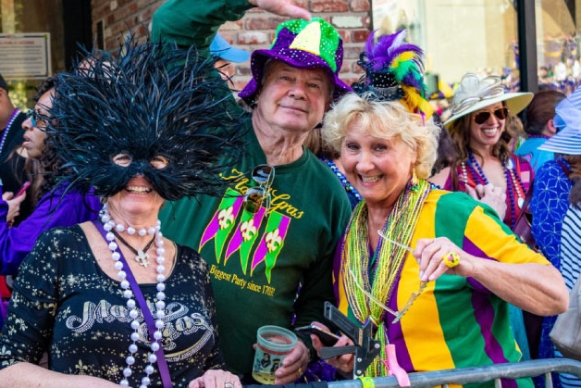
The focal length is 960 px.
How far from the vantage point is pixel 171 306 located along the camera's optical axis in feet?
9.02

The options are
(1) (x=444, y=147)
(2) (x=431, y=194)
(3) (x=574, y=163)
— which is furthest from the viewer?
(1) (x=444, y=147)

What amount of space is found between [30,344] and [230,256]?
94 centimetres

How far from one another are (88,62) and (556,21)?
5.76 meters

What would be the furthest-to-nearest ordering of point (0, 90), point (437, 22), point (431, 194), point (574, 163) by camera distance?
point (437, 22) > point (0, 90) > point (574, 163) > point (431, 194)

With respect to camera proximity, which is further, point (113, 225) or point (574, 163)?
point (574, 163)

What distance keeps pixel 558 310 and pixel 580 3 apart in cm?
557

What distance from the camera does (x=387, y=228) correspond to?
10.7 ft

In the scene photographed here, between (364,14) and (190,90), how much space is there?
3.70 metres

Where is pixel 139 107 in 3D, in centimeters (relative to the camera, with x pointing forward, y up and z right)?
(288, 26, -46)

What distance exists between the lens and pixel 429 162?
3355mm

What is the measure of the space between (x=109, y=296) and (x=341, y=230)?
3.86 ft

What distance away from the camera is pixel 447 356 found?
3.08 m

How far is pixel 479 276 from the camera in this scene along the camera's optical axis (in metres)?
2.89

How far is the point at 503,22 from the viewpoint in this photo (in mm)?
7881

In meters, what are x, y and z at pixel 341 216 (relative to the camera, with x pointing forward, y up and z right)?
(3.64, -0.08, 0.19)

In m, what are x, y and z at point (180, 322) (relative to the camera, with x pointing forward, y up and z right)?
(2.74, -0.37, -0.31)

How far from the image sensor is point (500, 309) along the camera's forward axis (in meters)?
3.20

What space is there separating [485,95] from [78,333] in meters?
3.49

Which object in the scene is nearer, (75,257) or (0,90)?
(75,257)

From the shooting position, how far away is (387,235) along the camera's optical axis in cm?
323

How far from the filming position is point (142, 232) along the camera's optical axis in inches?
112

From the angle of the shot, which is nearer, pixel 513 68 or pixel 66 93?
pixel 66 93
